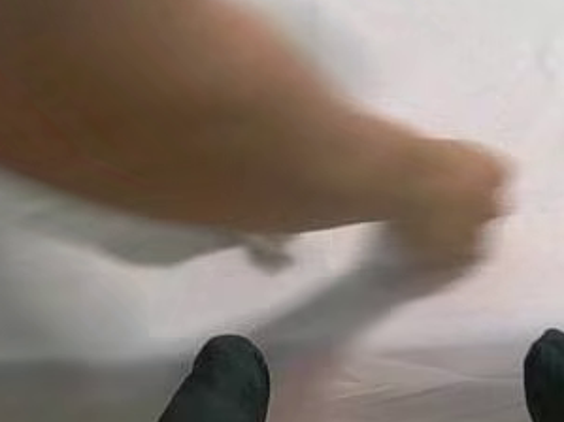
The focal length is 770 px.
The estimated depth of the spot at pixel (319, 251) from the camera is 22 in.
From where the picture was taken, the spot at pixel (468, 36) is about 28 in away.
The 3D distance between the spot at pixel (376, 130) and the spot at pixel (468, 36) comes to 16 in.
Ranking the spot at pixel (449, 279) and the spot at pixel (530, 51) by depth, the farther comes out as the spot at pixel (530, 51).
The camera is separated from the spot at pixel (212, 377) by 4 in.
